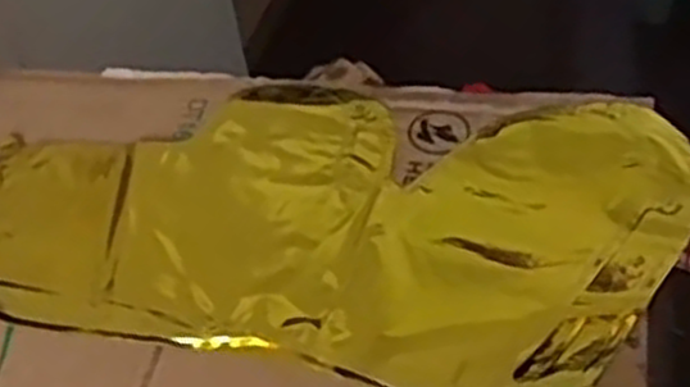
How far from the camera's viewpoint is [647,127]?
615 millimetres

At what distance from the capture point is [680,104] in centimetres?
205.1

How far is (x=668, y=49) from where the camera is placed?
6.521ft

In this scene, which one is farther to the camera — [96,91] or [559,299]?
[96,91]

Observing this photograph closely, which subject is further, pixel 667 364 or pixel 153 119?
pixel 667 364

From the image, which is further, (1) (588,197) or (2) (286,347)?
(1) (588,197)

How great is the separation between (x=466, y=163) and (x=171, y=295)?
190mm

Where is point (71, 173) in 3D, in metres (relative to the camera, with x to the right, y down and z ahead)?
(-0.169, -0.012, 0.633)

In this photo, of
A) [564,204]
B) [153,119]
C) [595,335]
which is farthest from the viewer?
[153,119]

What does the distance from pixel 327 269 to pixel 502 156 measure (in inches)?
5.39

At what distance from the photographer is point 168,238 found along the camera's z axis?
58.2cm

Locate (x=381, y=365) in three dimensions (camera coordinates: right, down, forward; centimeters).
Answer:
(1.8, 8.6, 51.2)

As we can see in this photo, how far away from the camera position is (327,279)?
54.9 centimetres

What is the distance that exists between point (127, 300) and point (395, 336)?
5.82 inches

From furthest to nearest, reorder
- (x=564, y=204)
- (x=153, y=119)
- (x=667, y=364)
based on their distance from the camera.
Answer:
(x=667, y=364) → (x=153, y=119) → (x=564, y=204)

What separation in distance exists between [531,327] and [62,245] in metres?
0.269

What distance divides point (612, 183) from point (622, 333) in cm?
10.8

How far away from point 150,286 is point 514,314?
0.645 feet

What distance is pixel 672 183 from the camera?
57.8cm

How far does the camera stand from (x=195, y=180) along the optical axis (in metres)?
0.612

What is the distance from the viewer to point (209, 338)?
52.6cm

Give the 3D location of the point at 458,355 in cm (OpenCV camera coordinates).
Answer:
(5.8, 8.2, 51.7)

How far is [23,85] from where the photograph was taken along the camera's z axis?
70.2cm
